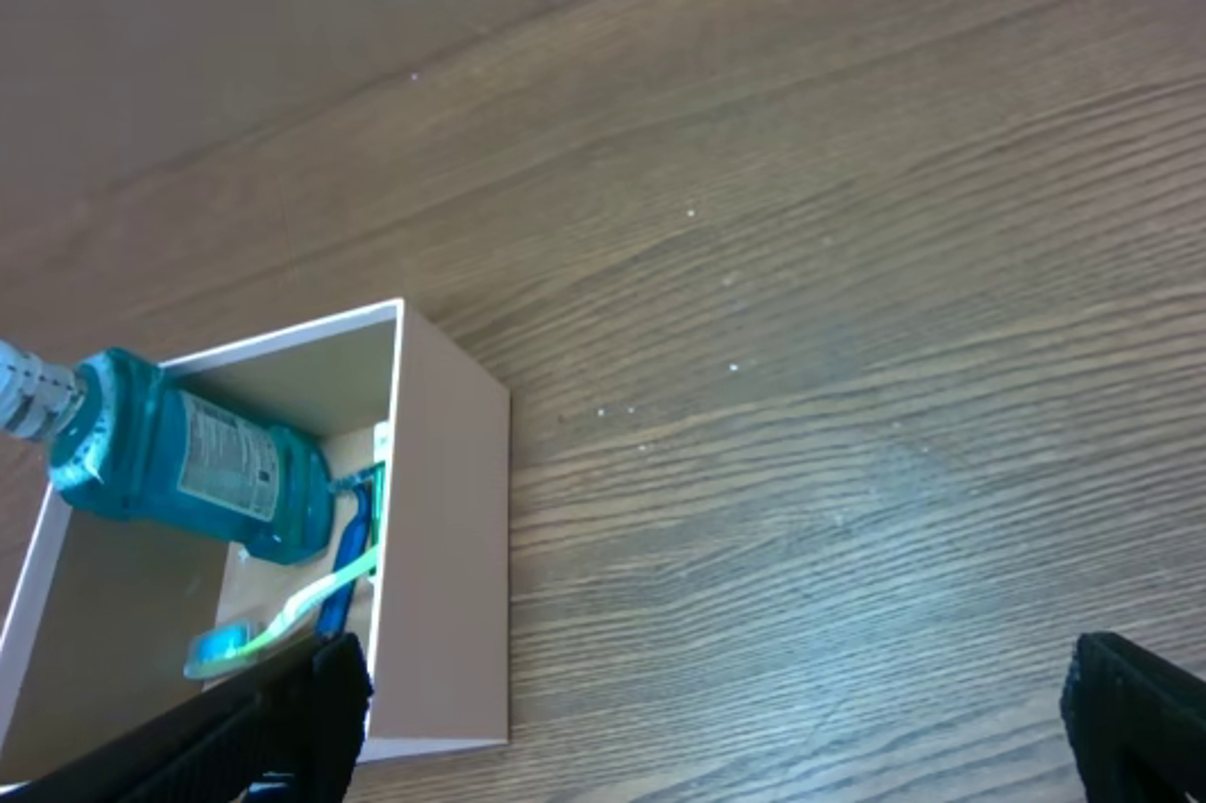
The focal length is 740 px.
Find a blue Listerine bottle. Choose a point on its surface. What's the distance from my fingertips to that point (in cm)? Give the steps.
Where the fingertips would meet: pixel (703, 676), depth ≈ 9.5 cm
Blue Listerine bottle: pixel (159, 457), depth ≈ 32.4 cm
Forward = object depth - fingertip depth = 32.4 - 9.5 = 22.9 cm
Right of the fingertips ≈ -24.2 cm
Down from the fingertips ≈ -1.2 cm
Distance = sqrt(forward^2 + right^2 + down^2) = sqrt(22.9^2 + (-24.2)^2 + (-1.2)^2) = 33.3 cm
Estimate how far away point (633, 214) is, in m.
0.454
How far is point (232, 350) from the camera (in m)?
0.351
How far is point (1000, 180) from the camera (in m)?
0.393
